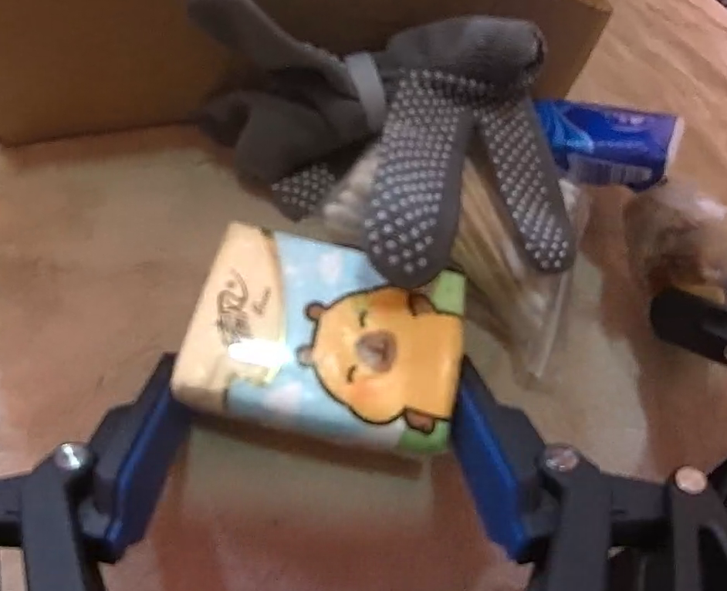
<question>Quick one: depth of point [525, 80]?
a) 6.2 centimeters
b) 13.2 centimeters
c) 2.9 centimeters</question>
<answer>b) 13.2 centimeters</answer>
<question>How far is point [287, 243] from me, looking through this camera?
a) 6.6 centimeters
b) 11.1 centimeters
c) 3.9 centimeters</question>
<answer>b) 11.1 centimeters</answer>
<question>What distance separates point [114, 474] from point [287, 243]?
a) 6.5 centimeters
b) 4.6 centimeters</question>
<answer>a) 6.5 centimeters</answer>
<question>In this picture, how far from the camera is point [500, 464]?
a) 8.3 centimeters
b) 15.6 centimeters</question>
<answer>a) 8.3 centimeters</answer>
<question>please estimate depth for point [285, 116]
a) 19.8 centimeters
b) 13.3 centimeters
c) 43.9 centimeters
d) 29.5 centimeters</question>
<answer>b) 13.3 centimeters</answer>
